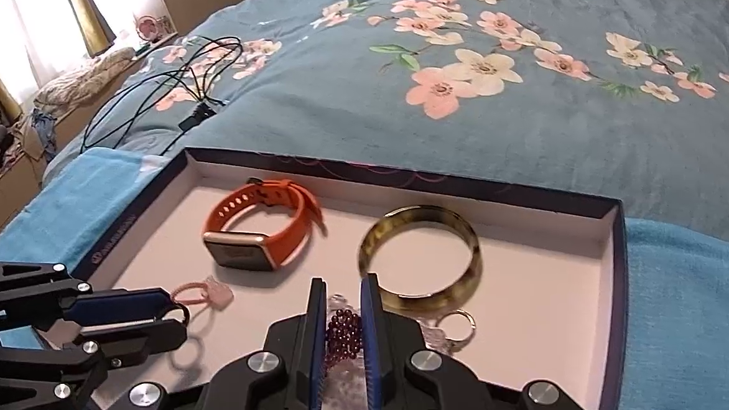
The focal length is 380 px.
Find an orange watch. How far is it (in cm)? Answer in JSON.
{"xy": [232, 249], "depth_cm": 20.3}
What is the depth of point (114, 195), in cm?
32.7
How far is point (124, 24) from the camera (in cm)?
210.2
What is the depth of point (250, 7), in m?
1.100
